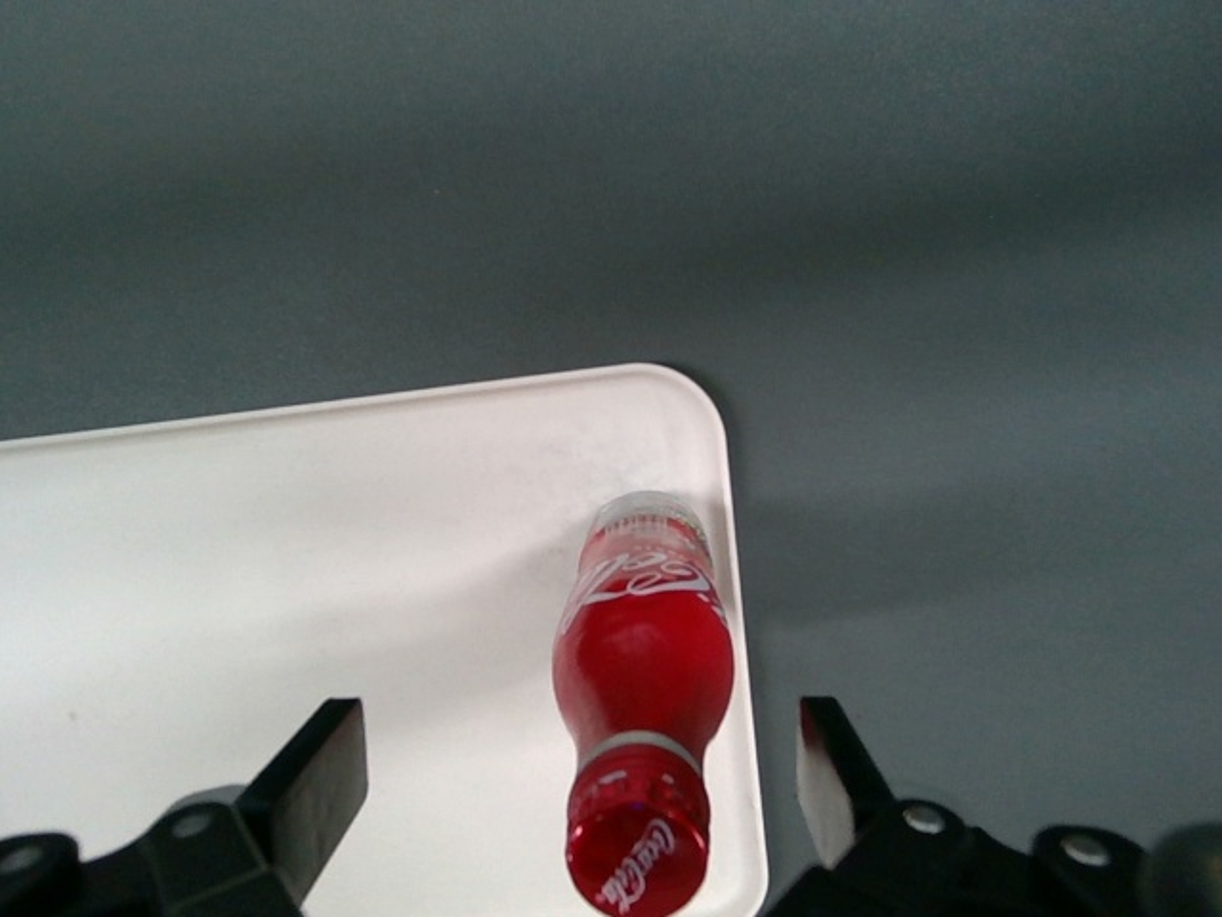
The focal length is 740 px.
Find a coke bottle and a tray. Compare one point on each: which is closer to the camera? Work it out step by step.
Coke bottle: at (642, 747), depth ~ 14.8 cm
Tray: at (287, 575), depth ~ 31.7 cm
Comparison: 14.8 < 31.7
Answer: coke bottle
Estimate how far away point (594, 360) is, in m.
0.30
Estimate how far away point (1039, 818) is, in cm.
33.1
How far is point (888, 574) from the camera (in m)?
0.31
